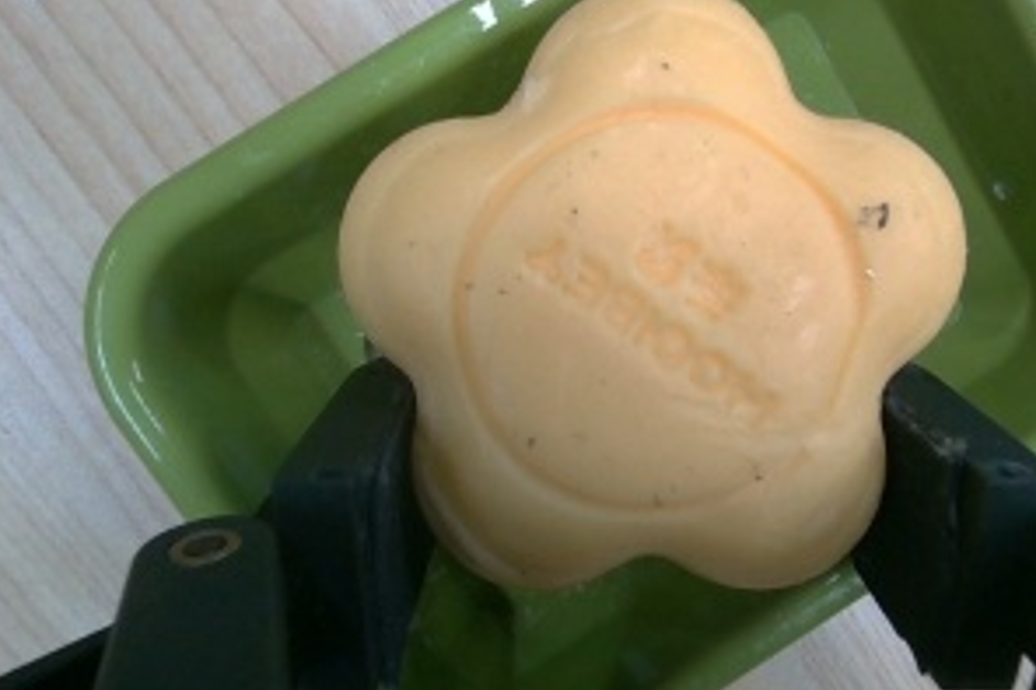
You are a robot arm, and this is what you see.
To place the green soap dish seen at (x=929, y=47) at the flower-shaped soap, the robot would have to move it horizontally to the left in the image.
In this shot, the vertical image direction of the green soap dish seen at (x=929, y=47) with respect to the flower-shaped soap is up.
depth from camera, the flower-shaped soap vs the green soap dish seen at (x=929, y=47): closer
